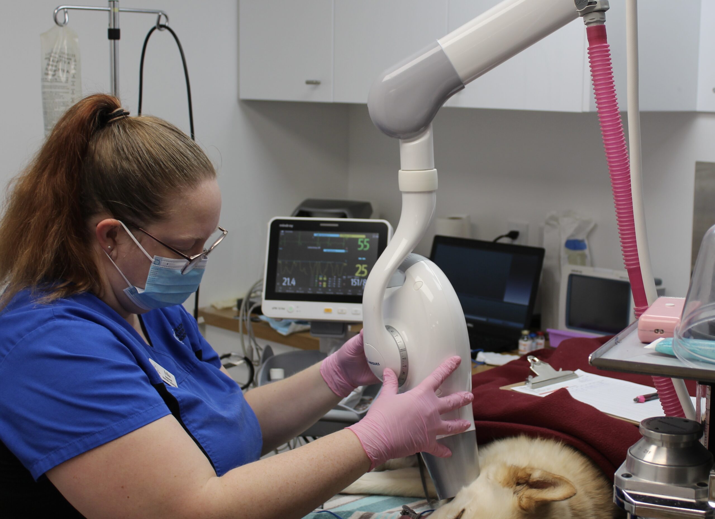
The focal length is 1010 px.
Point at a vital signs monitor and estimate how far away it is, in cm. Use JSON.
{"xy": [320, 267], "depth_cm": 244.6}
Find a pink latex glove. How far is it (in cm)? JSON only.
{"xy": [410, 418], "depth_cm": 150.0}
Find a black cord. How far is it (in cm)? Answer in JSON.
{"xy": [188, 98], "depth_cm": 285.1}
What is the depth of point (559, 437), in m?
1.58
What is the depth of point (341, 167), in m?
3.71
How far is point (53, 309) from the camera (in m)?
1.47
